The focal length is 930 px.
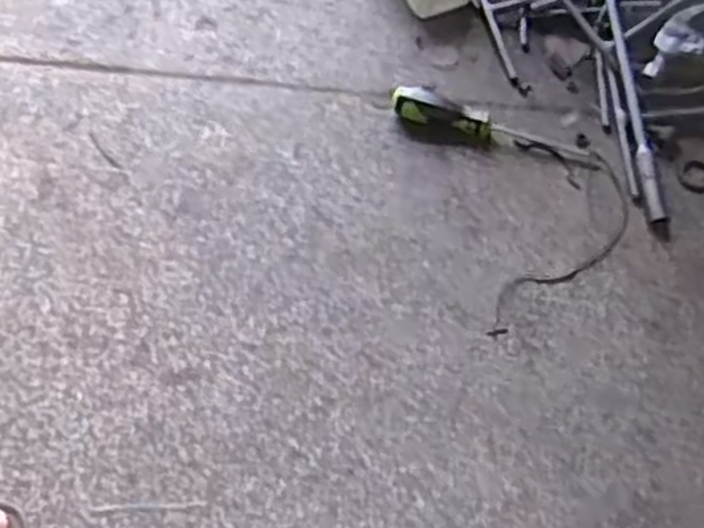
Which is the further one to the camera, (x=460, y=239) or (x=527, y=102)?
(x=527, y=102)

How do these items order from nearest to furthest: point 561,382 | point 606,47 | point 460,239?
point 561,382 → point 460,239 → point 606,47

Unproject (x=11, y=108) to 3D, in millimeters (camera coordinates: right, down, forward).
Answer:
(-366, -170, 1051)

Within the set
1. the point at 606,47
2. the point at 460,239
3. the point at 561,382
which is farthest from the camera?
the point at 606,47

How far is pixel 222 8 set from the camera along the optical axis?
3.723ft

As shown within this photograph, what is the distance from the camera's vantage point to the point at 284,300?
3.017ft

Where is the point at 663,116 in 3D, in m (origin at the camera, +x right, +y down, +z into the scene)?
(0.363, -0.172, 1.048)

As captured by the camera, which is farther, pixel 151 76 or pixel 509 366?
pixel 151 76

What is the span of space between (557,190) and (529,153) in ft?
0.176

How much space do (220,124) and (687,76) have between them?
53.3 centimetres

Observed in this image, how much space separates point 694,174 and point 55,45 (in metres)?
0.743

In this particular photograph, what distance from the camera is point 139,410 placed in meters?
0.867

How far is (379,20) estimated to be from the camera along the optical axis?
1146 mm

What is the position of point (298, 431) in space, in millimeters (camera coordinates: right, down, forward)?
(-46, 149, 848)

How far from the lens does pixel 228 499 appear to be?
821mm

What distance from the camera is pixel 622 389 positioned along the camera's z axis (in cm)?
86.6

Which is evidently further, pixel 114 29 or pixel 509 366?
pixel 114 29

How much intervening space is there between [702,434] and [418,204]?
365mm

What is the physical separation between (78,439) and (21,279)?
17.9 cm

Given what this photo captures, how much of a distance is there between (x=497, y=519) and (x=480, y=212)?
0.320 meters

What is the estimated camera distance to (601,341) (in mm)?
883

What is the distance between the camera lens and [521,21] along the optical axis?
3.591ft

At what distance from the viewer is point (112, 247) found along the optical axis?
954mm
